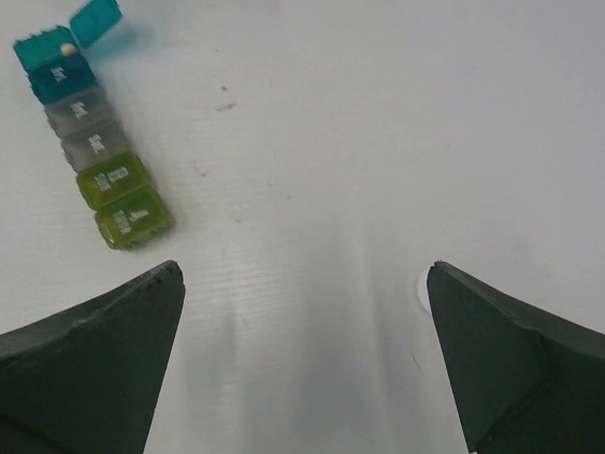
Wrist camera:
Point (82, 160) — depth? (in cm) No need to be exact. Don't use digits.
twenty-eight centimetres
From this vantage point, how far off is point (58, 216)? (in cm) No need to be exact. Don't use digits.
twenty-nine centimetres
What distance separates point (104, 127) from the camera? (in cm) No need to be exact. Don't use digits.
twenty-eight centimetres
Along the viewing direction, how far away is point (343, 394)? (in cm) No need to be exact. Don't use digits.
twenty-seven centimetres
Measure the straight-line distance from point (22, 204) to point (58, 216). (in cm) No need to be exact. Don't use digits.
three centimetres
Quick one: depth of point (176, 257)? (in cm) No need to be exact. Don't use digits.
twenty-nine centimetres
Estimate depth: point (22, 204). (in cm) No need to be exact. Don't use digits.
twenty-nine centimetres
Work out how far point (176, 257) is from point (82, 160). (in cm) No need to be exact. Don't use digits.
nine centimetres
